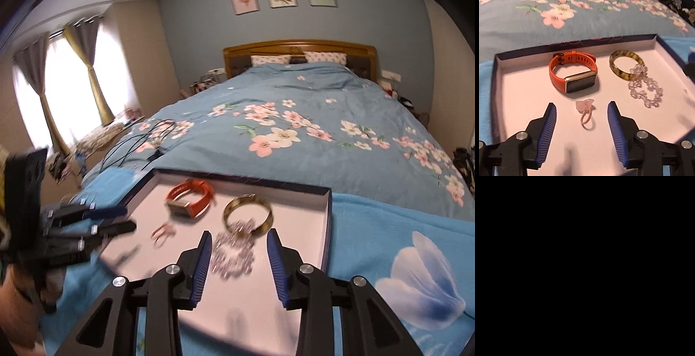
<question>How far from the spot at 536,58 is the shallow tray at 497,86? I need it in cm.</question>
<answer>7.1 centimetres.</answer>
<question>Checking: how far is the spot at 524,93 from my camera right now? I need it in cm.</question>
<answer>18.7 centimetres.</answer>
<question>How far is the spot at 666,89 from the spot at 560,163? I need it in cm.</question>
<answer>19.3 centimetres.</answer>
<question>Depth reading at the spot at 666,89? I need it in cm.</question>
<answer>22.8 centimetres.</answer>
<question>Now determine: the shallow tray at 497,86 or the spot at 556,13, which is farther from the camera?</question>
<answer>The spot at 556,13.</answer>
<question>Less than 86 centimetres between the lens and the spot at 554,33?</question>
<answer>Yes.</answer>
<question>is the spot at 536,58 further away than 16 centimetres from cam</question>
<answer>Yes.</answer>
